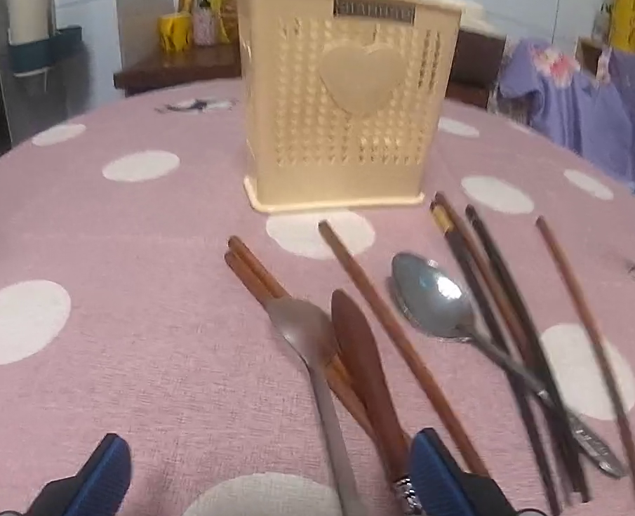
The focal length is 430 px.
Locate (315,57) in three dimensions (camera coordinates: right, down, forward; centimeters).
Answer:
(0.1, -12.1, 23.8)

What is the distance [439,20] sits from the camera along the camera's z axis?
240 mm

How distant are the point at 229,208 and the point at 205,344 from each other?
0.424 ft

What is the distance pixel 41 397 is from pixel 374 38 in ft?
0.872

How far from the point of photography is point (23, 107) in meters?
0.700

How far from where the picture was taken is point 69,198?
1.006 feet

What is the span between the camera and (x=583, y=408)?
6.95 inches

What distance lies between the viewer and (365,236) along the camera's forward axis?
281mm

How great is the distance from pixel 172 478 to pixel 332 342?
0.089 meters

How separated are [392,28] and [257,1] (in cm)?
8.3

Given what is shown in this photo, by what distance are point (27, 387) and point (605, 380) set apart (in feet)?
0.978

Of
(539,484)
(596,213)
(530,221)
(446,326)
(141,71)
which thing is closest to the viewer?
(539,484)

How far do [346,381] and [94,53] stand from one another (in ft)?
3.215

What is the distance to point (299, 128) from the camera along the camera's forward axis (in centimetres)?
26.7

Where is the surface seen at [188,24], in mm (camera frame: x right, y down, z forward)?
(-324, -647, 1009)

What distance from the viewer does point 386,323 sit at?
210 mm

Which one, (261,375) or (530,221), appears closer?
(261,375)

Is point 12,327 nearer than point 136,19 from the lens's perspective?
Yes

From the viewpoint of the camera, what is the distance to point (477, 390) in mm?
183

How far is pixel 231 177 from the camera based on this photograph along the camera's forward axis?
13.45 inches

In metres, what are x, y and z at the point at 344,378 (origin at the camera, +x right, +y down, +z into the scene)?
(0.012, 0.051, 0.179)

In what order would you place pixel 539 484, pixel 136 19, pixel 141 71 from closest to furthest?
pixel 539 484
pixel 141 71
pixel 136 19
